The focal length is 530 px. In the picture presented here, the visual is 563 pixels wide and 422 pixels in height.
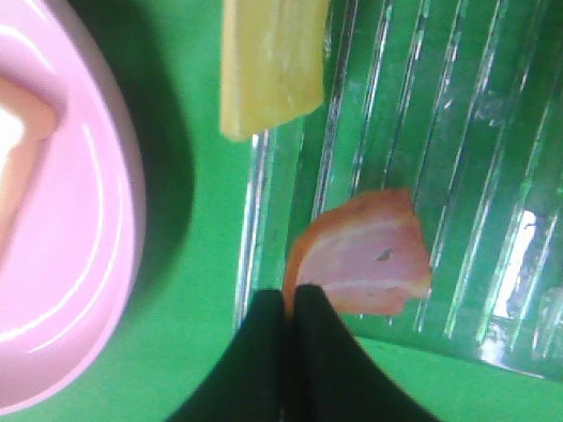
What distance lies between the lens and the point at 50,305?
9.01 inches

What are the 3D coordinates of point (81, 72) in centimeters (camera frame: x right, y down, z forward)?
(-5.9, -4.1, 15.7)

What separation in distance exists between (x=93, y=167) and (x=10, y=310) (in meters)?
0.08

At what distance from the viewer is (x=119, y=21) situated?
0.19 m

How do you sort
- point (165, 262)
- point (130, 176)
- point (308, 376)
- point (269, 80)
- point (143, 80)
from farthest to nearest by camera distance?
point (165, 262), point (143, 80), point (130, 176), point (269, 80), point (308, 376)

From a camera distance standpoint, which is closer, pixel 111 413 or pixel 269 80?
pixel 269 80

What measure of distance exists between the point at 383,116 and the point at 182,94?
0.07 m

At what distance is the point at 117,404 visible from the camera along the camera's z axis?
0.816 ft

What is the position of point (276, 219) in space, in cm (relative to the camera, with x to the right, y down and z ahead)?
(-0.2, 0.3, 20.5)

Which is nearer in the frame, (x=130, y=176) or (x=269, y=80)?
(x=269, y=80)

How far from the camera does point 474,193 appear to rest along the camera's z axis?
18.8 centimetres

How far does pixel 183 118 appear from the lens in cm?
19.7

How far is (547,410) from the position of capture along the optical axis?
21.2 centimetres

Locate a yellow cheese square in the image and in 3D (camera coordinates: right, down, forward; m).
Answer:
[271, 32], at (-0.002, -0.040, 0.117)

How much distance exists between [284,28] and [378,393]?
8.4cm

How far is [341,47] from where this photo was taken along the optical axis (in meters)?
0.18

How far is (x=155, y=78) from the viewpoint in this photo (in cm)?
19.3

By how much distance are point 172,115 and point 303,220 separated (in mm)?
63
